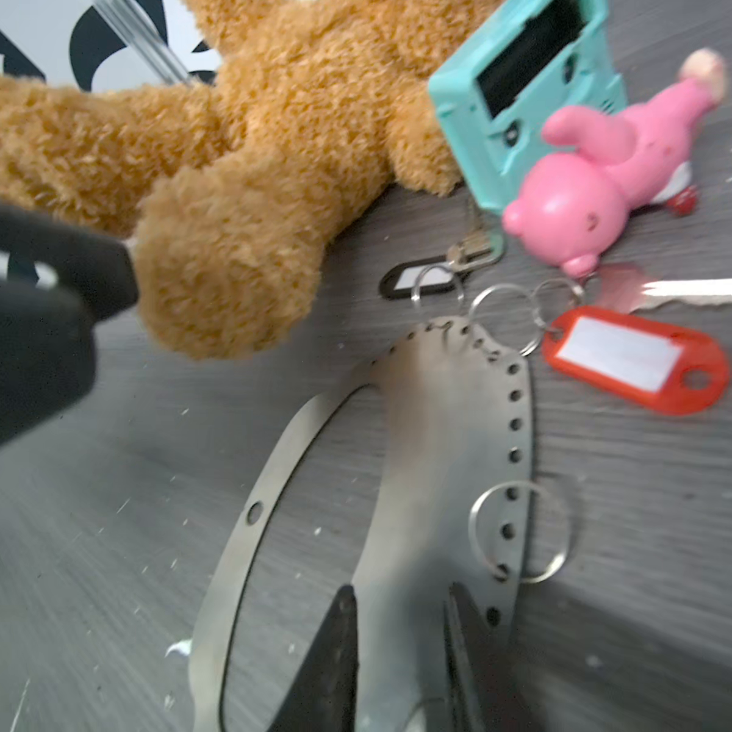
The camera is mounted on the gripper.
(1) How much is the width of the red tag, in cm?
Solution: approx. 2.3 centimeters
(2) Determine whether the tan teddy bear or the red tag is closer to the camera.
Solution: the red tag
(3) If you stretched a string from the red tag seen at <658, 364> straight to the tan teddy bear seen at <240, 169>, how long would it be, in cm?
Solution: approx. 17.4 centimeters
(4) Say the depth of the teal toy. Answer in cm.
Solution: approx. 14.4 centimeters
